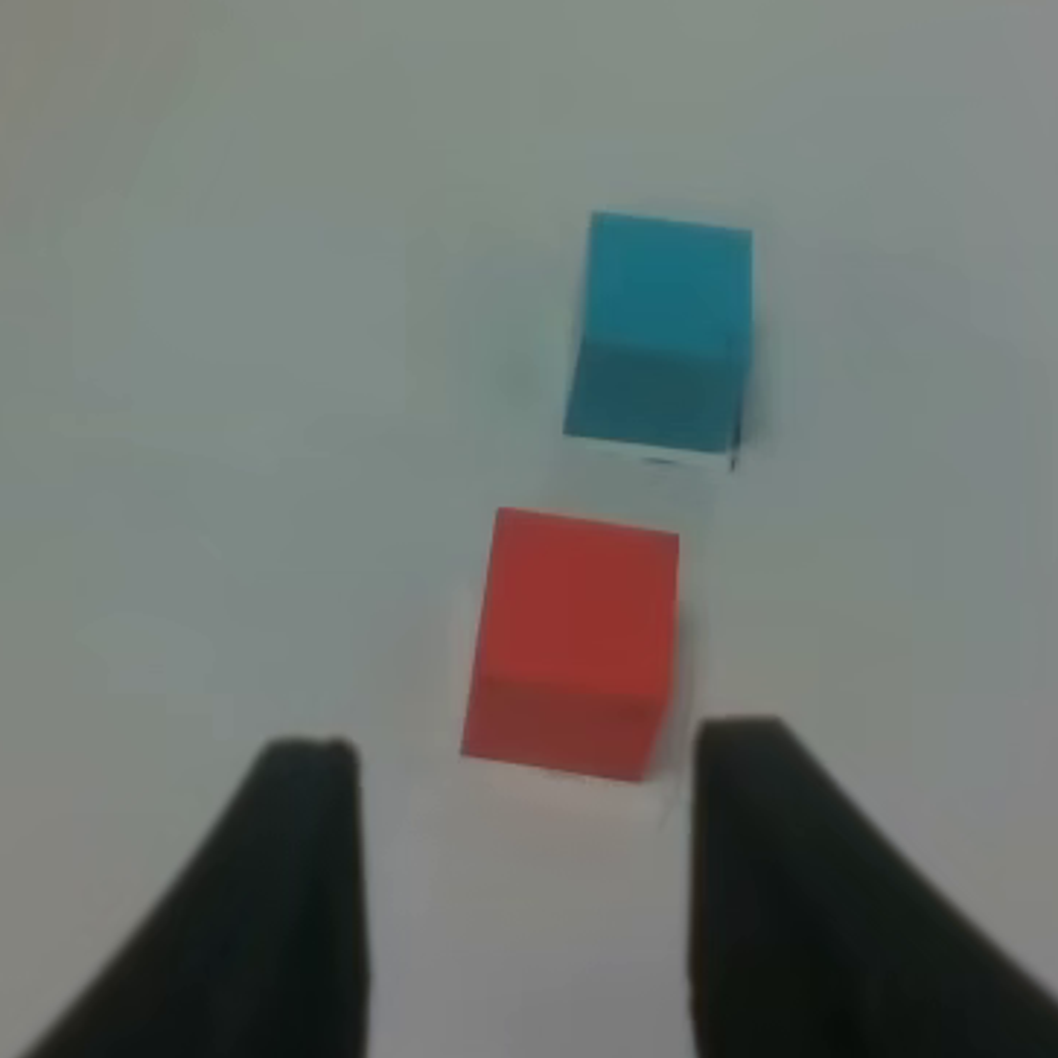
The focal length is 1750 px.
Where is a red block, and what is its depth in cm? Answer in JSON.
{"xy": [572, 671], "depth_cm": 34.2}
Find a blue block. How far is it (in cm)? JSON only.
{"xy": [663, 365], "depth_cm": 40.2}
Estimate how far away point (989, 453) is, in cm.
42.7
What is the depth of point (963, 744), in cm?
37.7
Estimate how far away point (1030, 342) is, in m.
0.450
